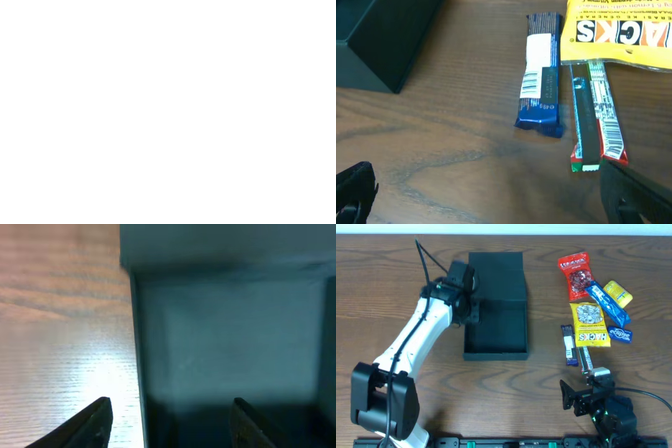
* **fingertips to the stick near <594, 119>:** 117 millimeters
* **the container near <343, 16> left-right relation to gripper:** left
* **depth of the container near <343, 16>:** 332 millimeters
